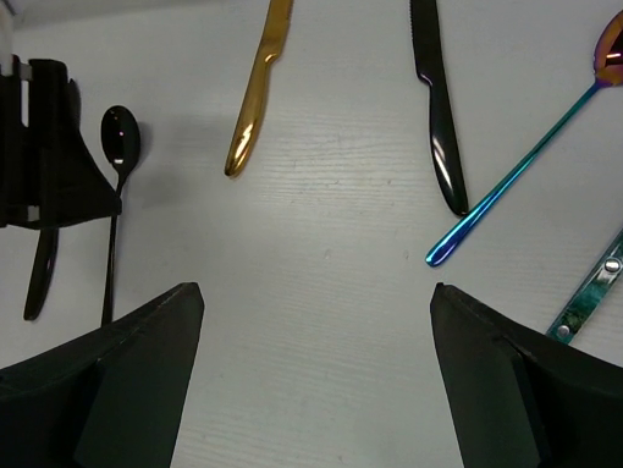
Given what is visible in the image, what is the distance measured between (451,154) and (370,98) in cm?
7.2

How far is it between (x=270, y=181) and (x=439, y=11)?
170mm

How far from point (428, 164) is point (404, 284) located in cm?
8.1

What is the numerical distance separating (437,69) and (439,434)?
23.5 cm

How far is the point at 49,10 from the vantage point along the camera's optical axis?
465 mm

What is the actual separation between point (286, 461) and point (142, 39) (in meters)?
0.36

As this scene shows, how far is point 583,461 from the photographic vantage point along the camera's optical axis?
6.4 centimetres

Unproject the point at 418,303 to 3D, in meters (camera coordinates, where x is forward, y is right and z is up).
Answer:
(0.304, 0.067, -0.044)

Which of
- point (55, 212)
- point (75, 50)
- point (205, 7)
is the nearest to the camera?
point (55, 212)

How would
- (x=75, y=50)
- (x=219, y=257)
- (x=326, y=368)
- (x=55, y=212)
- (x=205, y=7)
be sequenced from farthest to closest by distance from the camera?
(x=75, y=50)
(x=205, y=7)
(x=219, y=257)
(x=326, y=368)
(x=55, y=212)

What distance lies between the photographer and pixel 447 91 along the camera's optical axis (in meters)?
0.32

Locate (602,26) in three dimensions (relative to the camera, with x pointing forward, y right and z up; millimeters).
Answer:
(299, 185, 132)

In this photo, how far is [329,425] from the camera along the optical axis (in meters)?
0.31

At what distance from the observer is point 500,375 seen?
0.303 ft

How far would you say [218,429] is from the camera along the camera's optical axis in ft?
1.08

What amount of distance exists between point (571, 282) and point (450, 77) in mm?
153

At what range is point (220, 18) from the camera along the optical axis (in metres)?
0.40

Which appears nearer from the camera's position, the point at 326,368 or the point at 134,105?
the point at 326,368

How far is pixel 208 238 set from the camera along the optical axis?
1.184 feet

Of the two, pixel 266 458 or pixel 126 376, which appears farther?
pixel 266 458

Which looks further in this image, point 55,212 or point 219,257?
point 219,257

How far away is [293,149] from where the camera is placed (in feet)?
1.16

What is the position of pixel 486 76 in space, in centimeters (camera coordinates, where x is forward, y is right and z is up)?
(31.7, 11.7, 10.5)
